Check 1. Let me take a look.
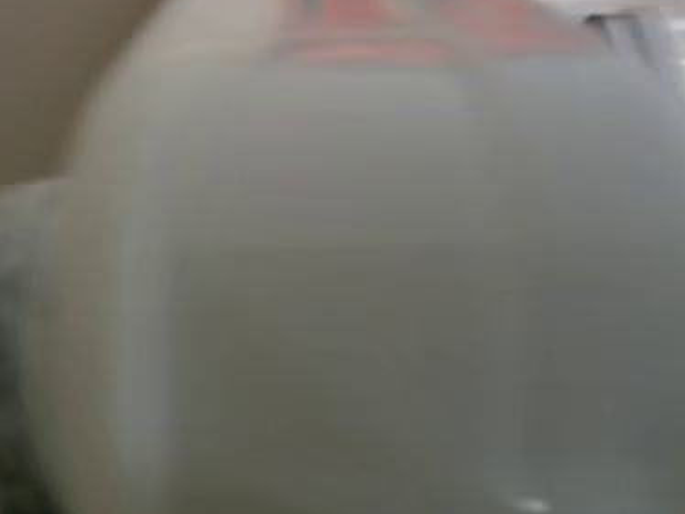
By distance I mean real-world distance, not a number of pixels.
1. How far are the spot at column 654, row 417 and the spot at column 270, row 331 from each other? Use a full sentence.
As the crow flies, the spot at column 654, row 417 to the spot at column 270, row 331 is 3.8 cm.
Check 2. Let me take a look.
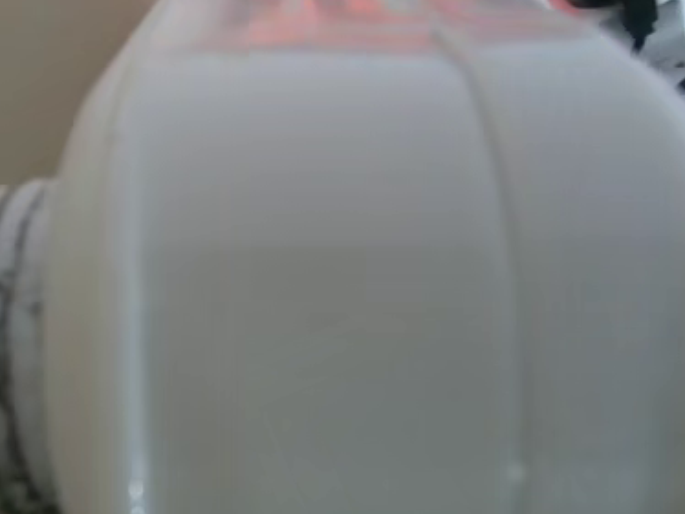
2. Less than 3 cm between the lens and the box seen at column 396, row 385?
nope
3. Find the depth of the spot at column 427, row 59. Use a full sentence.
Looking through the camera, the spot at column 427, row 59 is about 7.1 cm away.
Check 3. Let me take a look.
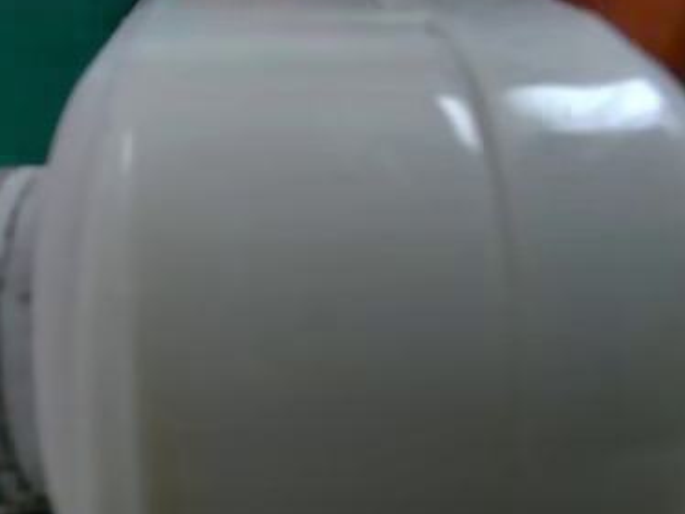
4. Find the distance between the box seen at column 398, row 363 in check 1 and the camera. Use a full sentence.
The camera's distance to the box seen at column 398, row 363 in check 1 comes out to 6.7 cm.
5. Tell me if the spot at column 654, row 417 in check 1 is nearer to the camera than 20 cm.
yep
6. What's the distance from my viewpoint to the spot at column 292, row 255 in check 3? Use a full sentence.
The camera depth at the spot at column 292, row 255 in check 3 is 6.3 cm.
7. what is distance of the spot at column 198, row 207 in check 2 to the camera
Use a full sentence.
The camera is separated from the spot at column 198, row 207 in check 2 by 6.2 cm.
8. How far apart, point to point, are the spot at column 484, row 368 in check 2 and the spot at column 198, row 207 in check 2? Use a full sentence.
The spot at column 198, row 207 in check 2 lies at a distance from the spot at column 484, row 368 in check 2 of about 2.8 cm.
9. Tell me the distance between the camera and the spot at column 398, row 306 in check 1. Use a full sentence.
The distance between the lens and the spot at column 398, row 306 in check 1 is 7.0 cm.
